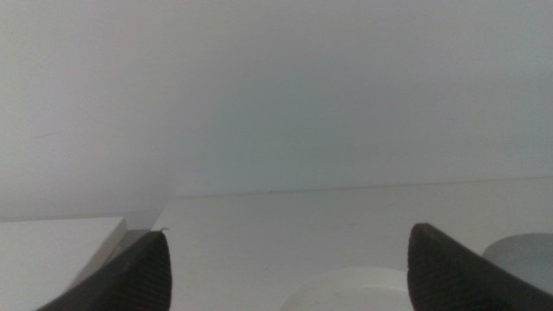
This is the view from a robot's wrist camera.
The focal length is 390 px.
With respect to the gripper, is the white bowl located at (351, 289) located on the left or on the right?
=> right
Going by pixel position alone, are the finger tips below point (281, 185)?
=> yes
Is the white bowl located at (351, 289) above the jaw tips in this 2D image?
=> no
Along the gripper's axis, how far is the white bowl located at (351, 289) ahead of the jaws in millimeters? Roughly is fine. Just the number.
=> 223
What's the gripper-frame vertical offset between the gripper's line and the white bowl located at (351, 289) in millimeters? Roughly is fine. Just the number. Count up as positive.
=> -207
